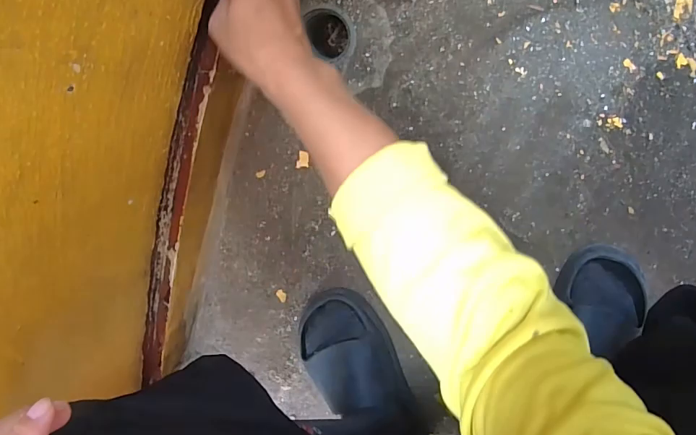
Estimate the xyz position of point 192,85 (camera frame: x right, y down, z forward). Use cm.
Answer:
(-13.6, -12.3, 37.4)

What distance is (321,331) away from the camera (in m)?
0.504

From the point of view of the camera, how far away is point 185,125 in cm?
39.2

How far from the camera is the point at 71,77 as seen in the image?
0.219 meters

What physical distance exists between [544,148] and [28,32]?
1.386 feet

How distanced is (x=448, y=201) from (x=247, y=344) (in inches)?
15.95

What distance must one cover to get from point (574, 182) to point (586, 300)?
0.116m

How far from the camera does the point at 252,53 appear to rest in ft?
0.981

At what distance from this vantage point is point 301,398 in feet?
1.906

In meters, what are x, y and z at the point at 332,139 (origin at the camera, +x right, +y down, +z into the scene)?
(-0.010, -0.054, 0.308)

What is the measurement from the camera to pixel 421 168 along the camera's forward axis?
285mm

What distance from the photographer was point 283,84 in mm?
306

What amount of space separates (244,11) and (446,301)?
23.8 cm

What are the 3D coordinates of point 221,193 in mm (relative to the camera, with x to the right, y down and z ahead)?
(-144, -30, 496)

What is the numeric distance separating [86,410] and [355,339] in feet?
0.991

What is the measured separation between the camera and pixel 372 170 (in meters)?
0.288

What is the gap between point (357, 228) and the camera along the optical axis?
0.992 feet
